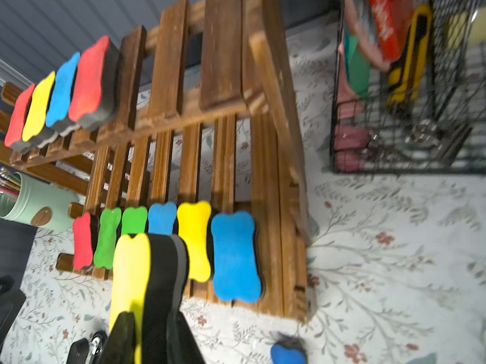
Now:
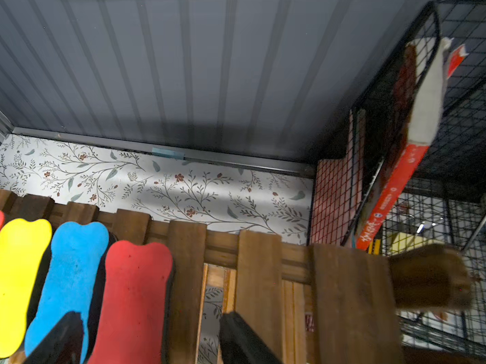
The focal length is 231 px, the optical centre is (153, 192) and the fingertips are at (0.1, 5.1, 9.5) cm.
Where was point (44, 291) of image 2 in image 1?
[52, 97]
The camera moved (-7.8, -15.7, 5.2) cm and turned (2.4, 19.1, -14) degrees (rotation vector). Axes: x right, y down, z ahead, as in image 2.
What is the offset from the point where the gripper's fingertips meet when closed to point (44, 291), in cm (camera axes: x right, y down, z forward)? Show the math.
In image 1: (52, 97)
Lens distortion: small
Without the rotation = (52, 97) rotated by (-2.4, -19.1, 14) degrees = (-22, 53)
Disparity in y = 53 - 291 = -238 px
Pixels from centre = 53 - 192 = -139 px
Depth = (focal length · move down - pixels from centre · move ahead) / disparity = (231 · (-15.7) - (-139) · 5.2) / (-238) = (-3626.7 - (-722.8)) / (-238) = -2903.9 / (-238) = 12.2 cm
Right of the camera ≈ -5.8 cm
Down from the camera ≈ 4.9 cm
Offset = (right, down, depth) - fingertips = (-5.8, 4.9, 12.2) - (0.1, 5.1, 9.5) = (-5.9, -0.2, 2.7) cm
Between the fingers? no
